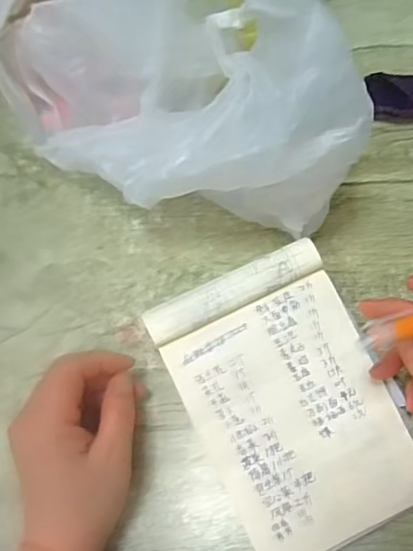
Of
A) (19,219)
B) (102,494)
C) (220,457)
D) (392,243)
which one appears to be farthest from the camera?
(19,219)

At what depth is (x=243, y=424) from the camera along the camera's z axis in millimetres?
355

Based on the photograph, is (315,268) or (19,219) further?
(19,219)

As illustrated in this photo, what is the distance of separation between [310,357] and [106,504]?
165 mm

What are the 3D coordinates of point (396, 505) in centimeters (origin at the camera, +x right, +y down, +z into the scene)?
(12.5, 15.1, 31.9)

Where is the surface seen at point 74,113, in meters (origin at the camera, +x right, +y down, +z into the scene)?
(-0.092, -0.110, 0.454)

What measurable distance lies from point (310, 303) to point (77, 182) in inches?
8.25

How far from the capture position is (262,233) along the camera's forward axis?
1.404ft

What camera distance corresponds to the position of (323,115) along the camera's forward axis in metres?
0.315

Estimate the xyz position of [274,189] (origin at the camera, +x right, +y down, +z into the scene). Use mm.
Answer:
(47, -54, 381)

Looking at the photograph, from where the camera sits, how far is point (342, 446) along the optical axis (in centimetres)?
34.3

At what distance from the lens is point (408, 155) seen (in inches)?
17.33

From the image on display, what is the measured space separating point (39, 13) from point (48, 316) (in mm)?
197

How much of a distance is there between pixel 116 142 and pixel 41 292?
12.2cm

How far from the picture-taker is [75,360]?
0.339 metres

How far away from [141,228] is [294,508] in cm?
23.8

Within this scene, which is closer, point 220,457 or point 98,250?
point 220,457

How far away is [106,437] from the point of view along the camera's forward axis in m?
0.327

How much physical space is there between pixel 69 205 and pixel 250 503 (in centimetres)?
26.5

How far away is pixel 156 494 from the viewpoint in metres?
0.355

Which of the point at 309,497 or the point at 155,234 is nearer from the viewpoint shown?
the point at 309,497

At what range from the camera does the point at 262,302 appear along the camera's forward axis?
0.380 meters

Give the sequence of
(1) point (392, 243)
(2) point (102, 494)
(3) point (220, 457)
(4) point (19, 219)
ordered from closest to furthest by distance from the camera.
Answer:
(2) point (102, 494) < (3) point (220, 457) < (1) point (392, 243) < (4) point (19, 219)
